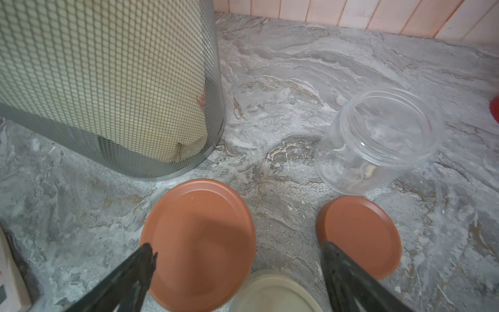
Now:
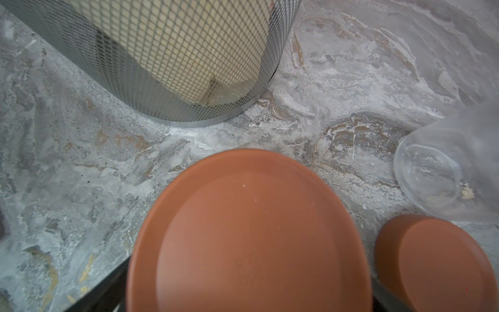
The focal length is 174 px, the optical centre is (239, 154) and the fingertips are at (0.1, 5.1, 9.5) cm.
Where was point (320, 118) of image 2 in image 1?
[260, 148]
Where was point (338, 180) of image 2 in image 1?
[280, 187]
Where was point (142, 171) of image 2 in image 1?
[139, 219]
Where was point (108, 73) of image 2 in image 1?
[110, 159]
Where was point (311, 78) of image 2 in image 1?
[250, 122]
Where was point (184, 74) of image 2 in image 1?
[157, 146]
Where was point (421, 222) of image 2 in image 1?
[337, 200]
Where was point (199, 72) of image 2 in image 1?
[166, 142]
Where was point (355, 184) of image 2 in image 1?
[293, 188]
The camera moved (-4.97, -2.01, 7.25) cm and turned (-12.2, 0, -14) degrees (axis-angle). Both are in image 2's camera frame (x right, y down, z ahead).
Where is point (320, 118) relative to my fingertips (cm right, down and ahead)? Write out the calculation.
In image 1: (260, 148)
Lens distortion: small
Corrected for the turn = (260, 148) rotated by (12.2, 0, 14) degrees = (266, 116)
Disparity in x = 266 - 320 = -54 px
Pixels from centre = 266 - 239 = 27 px
Depth = (focal length * move right - pixels from centre * move ahead) / disparity = (174 * (-4.97) - 27 * 7.25) / (-54) = (-864.78 - 195.75) / (-54) = -1060.53 / (-54) = 19.6 cm
Right of the camera ~ 9.1 cm
Down from the camera ~ -3.7 cm
From the fingertips = (right, down, depth) - fingertips = (9.1, -3.7, 19.6) - (0.1, 5.1, 9.5) = (9.0, -8.8, 10.1) cm
Would the fingertips close on that exact spot? no
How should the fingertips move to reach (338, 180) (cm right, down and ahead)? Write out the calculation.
In image 1: (280, 187)
Lens distortion: small
Corrected for the turn = (280, 187) rotated by (12.2, 0, 14) degrees = (275, 159)
Disparity in x = 275 - 338 = -63 px
Pixels from centre = 275 - 239 = 36 px
Depth = (focal length * move right - pixels from centre * move ahead) / disparity = (174 * (-4.97) - 36 * 7.25) / (-63) = (-864.78 - 261) / (-63) = -1125.78 / (-63) = 17.9 cm
Right of the camera ~ 10.2 cm
Down from the camera ~ 2.5 cm
From the fingertips = (right, down, depth) - fingertips = (10.2, 2.5, 17.9) - (0.1, 5.1, 9.5) = (10.1, -2.6, 8.4) cm
Would the fingertips close on that exact spot? no
